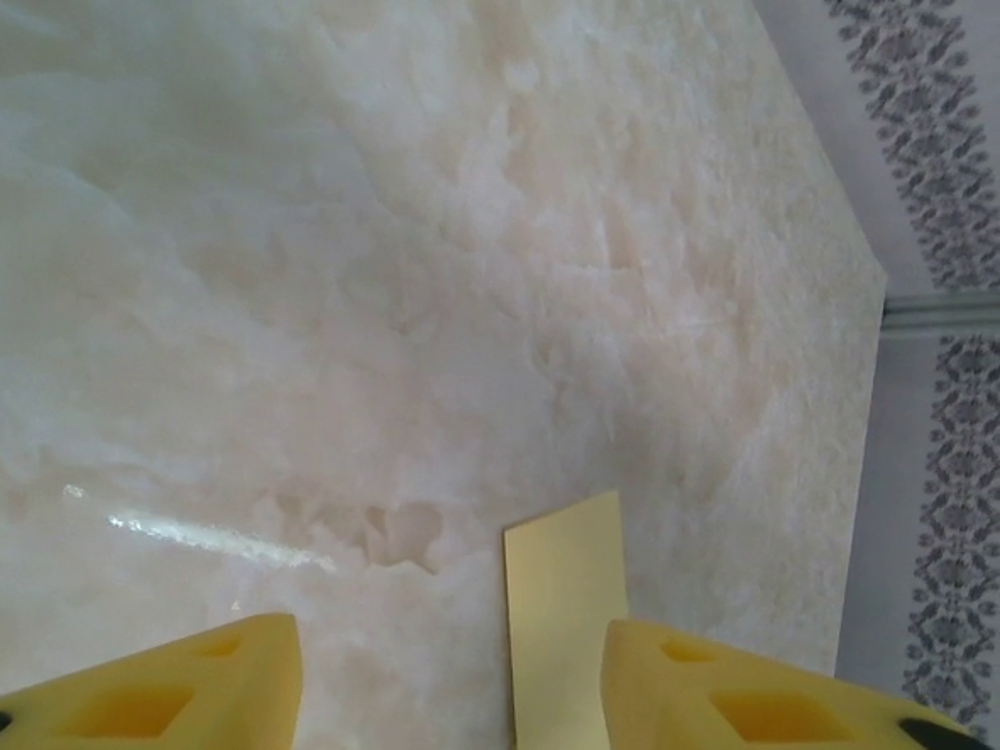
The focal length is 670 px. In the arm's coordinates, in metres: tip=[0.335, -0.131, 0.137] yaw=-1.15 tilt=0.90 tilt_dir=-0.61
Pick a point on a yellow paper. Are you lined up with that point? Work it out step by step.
Yellow paper: pixel (565, 556)
Going straight down, the gripper lands at: (111, 518)
Gap right in the picture ≈ 0.207 m
Gap up in the picture ≈ -0.049 m
Picture right, in the arm's axes = (cos(yaw), sin(yaw)) = (cos(-1.15), sin(-1.15)) = (0.408, -0.913)
Picture up, in the arm's axes = (-sin(yaw), cos(yaw)) = (0.913, 0.408)
Move = gap right · picture right + gap up · picture up = 0.207 · (0.408, -0.913) + (-0.049) · (0.913, 0.408) = (0.040, -0.209) m
Target = tip + move = (0.335, -0.131) + (0.040, -0.209) = (0.375, -0.340) m
Length of the move = √(0.040² + (-0.209)²) = 0.213 m
Lined up (within 0.02 m)? 0.213 ≥ 0.02, so no
